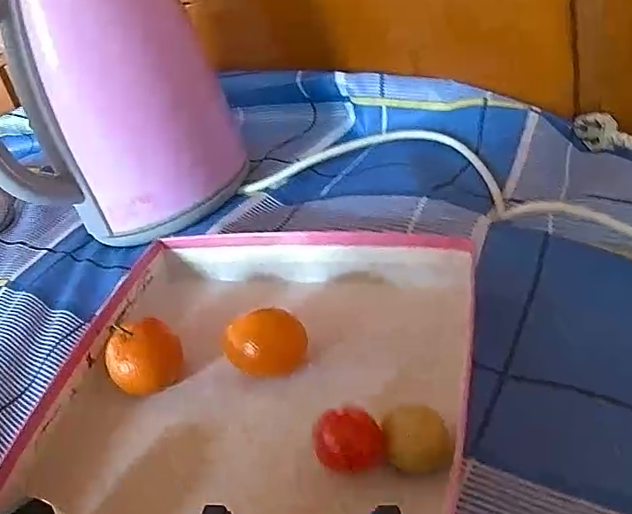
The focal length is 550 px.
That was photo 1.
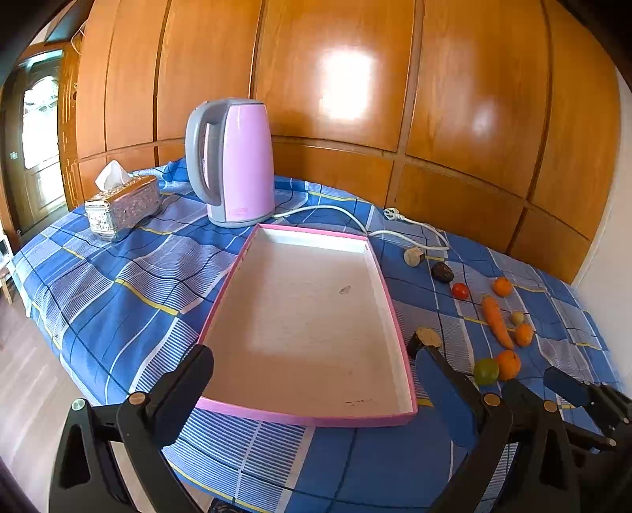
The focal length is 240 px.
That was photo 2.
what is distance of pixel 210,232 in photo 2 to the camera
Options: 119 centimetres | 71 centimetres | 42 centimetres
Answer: 42 centimetres
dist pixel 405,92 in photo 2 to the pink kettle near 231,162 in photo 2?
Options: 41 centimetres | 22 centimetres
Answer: 41 centimetres
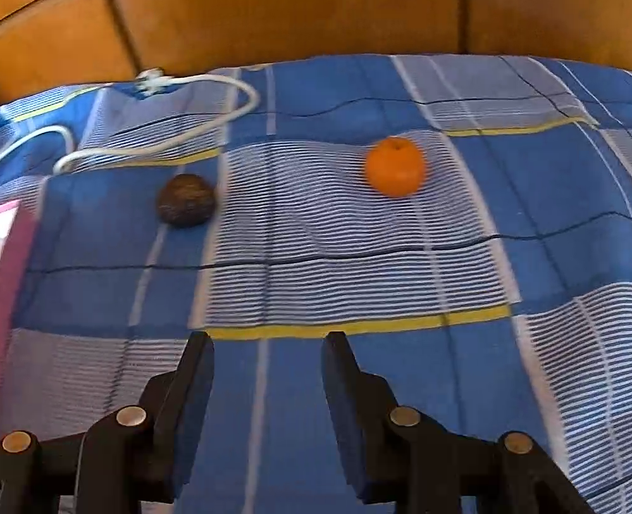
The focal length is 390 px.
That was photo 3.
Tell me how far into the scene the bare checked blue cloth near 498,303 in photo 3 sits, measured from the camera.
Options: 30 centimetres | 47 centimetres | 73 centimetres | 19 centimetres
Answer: 19 centimetres
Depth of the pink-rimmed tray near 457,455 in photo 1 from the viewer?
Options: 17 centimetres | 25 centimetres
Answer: 17 centimetres
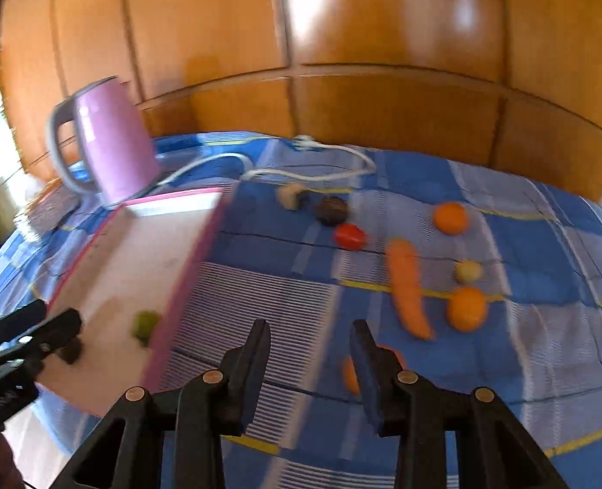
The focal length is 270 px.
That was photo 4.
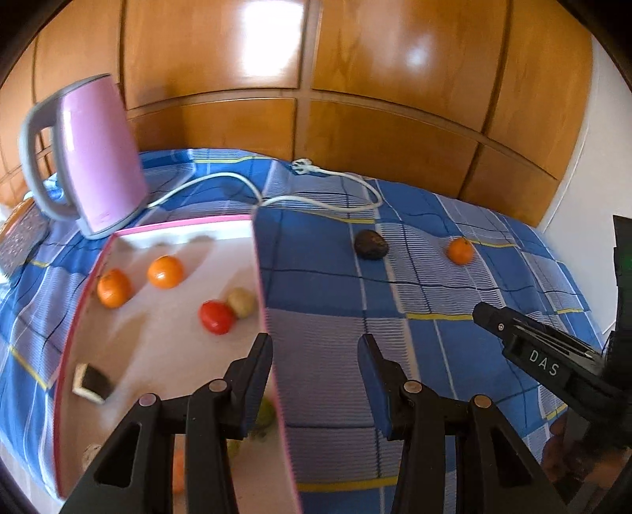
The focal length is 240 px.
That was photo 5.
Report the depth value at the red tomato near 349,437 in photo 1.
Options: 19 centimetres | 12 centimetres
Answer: 19 centimetres
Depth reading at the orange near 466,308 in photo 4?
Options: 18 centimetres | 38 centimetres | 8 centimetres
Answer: 18 centimetres
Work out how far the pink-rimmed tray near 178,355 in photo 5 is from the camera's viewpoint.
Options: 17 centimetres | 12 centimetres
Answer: 17 centimetres
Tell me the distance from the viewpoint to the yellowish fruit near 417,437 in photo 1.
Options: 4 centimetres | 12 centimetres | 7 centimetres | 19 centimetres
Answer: 19 centimetres
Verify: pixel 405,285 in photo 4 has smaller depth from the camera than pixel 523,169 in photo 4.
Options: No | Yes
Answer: Yes
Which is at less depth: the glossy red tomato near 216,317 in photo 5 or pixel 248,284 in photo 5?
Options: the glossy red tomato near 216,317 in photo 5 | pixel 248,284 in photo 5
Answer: the glossy red tomato near 216,317 in photo 5
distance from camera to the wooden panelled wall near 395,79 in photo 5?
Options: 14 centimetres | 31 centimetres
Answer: 31 centimetres
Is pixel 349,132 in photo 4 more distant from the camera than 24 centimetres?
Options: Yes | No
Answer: Yes
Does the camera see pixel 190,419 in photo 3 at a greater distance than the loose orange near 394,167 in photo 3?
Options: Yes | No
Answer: No
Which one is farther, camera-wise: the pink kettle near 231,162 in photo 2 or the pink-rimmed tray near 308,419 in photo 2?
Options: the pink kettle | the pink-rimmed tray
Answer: the pink kettle
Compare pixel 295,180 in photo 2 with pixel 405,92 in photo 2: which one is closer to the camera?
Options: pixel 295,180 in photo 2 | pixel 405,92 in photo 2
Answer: pixel 405,92 in photo 2
